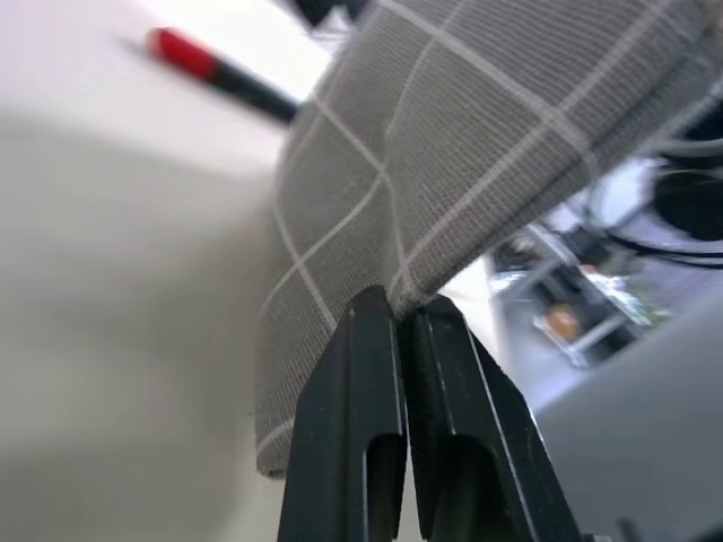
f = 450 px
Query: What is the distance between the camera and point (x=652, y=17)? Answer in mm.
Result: About 65 mm.
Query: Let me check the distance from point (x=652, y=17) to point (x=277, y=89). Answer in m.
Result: Best guess: 0.283 m.
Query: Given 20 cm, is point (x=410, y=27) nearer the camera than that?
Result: yes
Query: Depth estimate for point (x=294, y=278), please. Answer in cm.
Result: About 13.7 cm from the camera.
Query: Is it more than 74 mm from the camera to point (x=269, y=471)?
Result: yes
